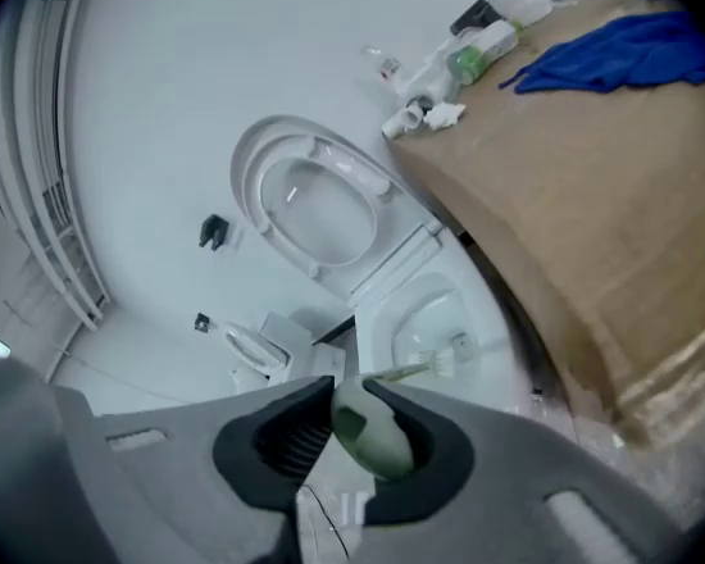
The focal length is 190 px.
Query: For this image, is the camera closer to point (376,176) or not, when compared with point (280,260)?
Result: Yes.
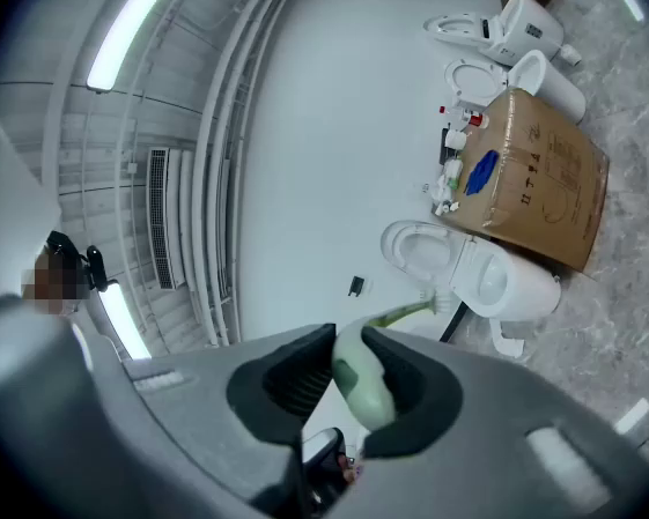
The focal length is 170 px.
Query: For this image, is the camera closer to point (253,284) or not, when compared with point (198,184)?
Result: No.
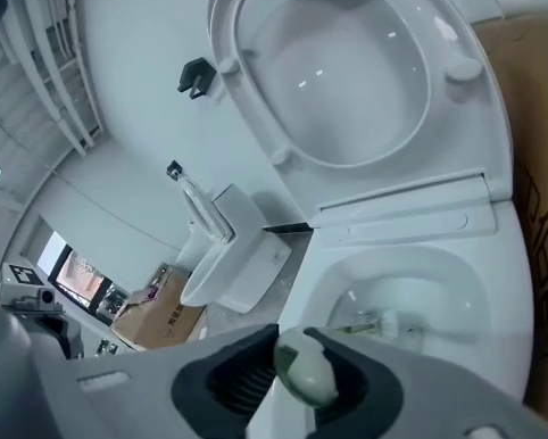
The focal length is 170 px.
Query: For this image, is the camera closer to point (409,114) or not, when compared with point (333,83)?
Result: Yes.
